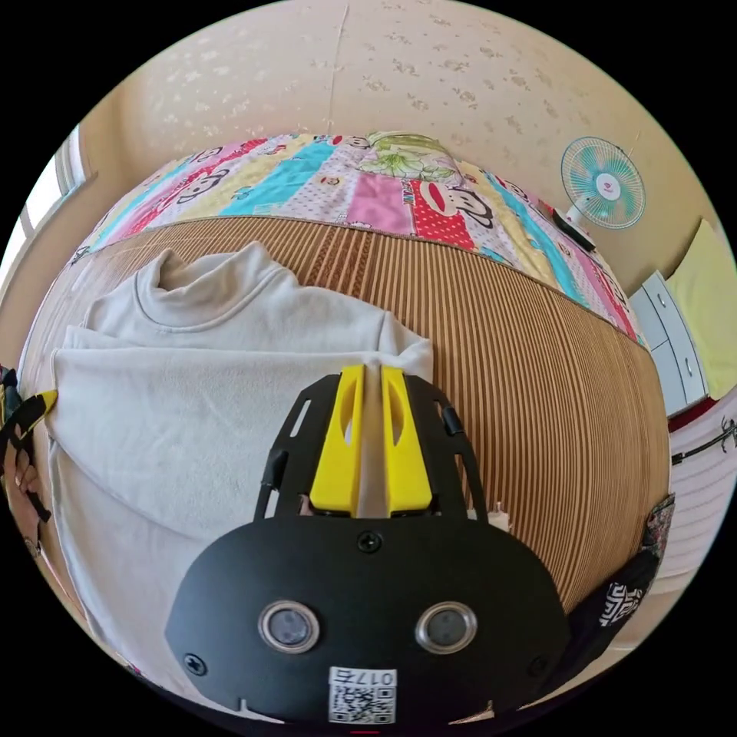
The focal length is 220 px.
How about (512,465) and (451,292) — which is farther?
(451,292)

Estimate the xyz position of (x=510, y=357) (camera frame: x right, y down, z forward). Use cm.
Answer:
(15.9, -2.1, 21.1)

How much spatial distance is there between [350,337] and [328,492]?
0.137 meters

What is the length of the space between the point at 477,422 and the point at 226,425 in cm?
20.7

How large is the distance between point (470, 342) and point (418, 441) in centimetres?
17.1

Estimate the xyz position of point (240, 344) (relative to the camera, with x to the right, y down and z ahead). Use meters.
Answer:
(-0.111, -0.028, 0.168)

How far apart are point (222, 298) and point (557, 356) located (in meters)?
0.412

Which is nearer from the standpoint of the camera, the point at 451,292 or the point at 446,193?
the point at 451,292

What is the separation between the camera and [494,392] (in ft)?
0.623

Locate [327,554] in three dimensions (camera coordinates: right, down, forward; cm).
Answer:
(-1.0, 4.3, 4.1)

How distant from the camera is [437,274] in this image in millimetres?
248

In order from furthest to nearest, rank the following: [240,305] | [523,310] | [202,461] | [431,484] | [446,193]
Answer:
1. [446,193]
2. [523,310]
3. [240,305]
4. [202,461]
5. [431,484]

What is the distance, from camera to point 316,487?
0.063m

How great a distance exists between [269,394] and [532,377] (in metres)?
0.266

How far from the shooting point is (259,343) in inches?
6.70

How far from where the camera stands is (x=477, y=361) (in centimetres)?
20.3

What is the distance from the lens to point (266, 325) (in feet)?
0.579

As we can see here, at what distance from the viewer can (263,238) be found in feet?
0.787

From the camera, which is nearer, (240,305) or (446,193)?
(240,305)

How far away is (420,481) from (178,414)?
19.0 centimetres

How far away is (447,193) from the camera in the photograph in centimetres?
38.5

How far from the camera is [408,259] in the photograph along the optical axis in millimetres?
254

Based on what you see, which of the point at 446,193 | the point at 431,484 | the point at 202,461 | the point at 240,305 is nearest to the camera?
the point at 431,484
